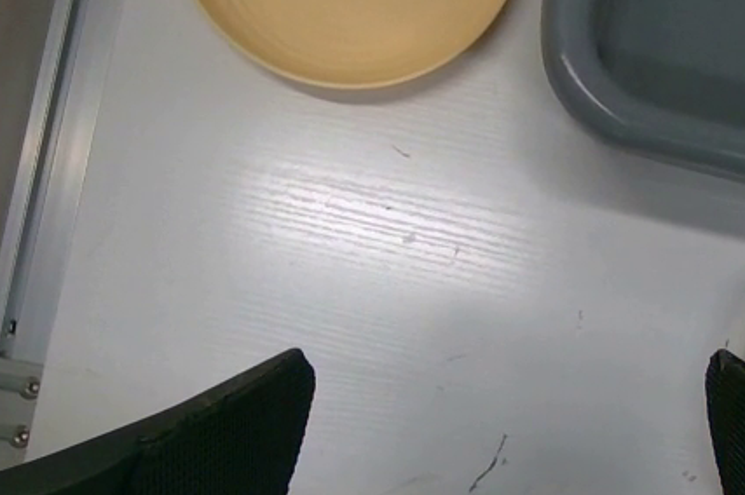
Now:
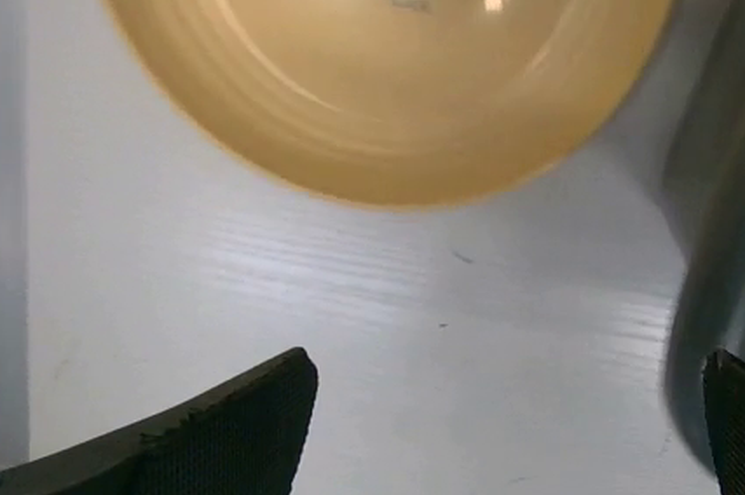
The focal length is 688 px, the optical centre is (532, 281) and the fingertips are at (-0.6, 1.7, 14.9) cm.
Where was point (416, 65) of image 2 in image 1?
[366, 14]
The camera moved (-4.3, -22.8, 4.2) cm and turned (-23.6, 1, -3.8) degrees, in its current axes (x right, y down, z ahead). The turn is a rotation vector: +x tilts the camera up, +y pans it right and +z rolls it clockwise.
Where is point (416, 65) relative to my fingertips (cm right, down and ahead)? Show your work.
In image 1: (366, 14)
Lens distortion: small
With the camera's turn undone = (366, 14) rotated by (23.6, -1, 3.8) degrees = (333, -422)
Parallax in y = -422 - 65 = -487 px
Pixels from centre = -422 - 281 = -703 px
Depth = (focal length × move down - pixels from centre × move ahead) / parallax = (688 × (-22.8) - (-703) × 4.2) / (-487) = (-15686.4 - (-2952.6)) / (-487) = -12733.8 / (-487) = 26.1 cm
Right of the camera = (x - centre x) × depth / focal length = (416 - 532) × 26.1 / 688 = -4.4 cm
Down from the camera = (y - centre y) × depth / focal length = (65 - 281) × 26.1 / 688 = -8.2 cm
From the fingertips = (right, down, depth) - fingertips = (-4.4, -8.2, 26.1) - (-0.6, 1.7, 14.9) = (-3.8, -9.9, 11.2) cm
Between the fingers? no
